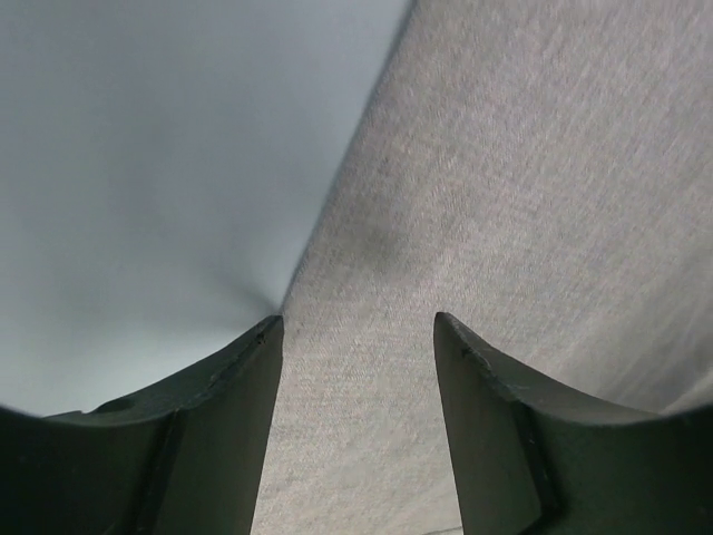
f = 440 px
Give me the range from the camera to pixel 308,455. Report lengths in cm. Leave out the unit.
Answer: 19.4
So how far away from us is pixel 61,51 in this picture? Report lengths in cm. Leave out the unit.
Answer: 8.5
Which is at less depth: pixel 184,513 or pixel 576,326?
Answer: pixel 184,513
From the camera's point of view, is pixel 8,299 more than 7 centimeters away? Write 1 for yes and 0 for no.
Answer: 1
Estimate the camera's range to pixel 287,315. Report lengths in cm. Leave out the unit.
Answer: 14.5
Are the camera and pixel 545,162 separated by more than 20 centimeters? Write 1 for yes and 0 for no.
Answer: 0
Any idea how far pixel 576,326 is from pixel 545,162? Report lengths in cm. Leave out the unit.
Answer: 10.6
